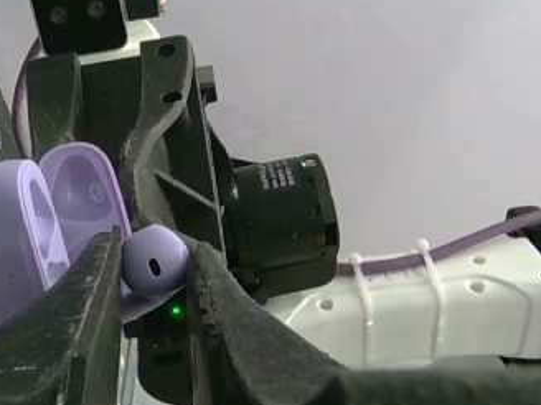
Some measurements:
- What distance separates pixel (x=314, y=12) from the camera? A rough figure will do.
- 0.64 metres
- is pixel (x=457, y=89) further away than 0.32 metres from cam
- yes
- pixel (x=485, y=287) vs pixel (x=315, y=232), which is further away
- pixel (x=485, y=287)
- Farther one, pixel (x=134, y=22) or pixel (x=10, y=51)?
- pixel (x=10, y=51)
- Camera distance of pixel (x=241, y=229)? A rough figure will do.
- 0.33 metres
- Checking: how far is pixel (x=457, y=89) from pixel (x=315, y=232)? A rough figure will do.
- 0.41 metres
